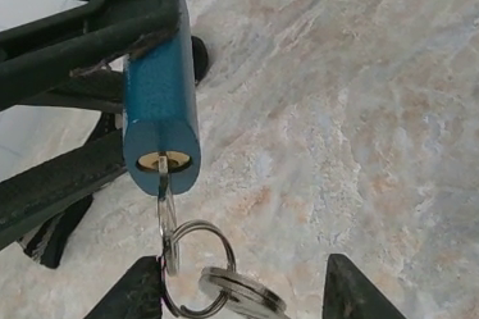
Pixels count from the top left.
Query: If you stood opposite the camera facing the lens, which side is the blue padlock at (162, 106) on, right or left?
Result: right
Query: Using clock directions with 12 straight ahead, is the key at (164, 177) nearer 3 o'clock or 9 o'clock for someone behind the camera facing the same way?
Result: 9 o'clock
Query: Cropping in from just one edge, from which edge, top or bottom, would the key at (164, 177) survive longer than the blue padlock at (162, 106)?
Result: top
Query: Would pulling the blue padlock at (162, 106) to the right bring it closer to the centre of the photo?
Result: yes
